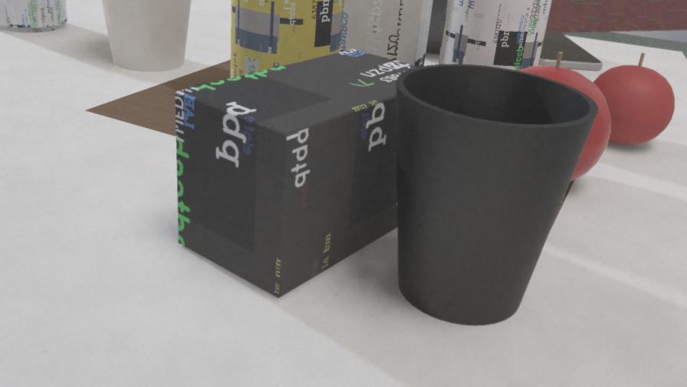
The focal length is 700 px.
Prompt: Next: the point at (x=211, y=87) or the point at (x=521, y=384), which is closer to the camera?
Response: point at (x=521, y=384)

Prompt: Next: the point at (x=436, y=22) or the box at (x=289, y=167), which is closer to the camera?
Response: box at (x=289, y=167)

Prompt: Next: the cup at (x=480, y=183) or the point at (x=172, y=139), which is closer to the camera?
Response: cup at (x=480, y=183)

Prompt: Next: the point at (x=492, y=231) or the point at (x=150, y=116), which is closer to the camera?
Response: point at (x=492, y=231)

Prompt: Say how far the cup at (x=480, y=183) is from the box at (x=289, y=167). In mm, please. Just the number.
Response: 73

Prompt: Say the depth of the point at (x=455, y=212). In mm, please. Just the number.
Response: 264

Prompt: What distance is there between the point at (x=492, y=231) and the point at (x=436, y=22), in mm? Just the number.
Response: 424

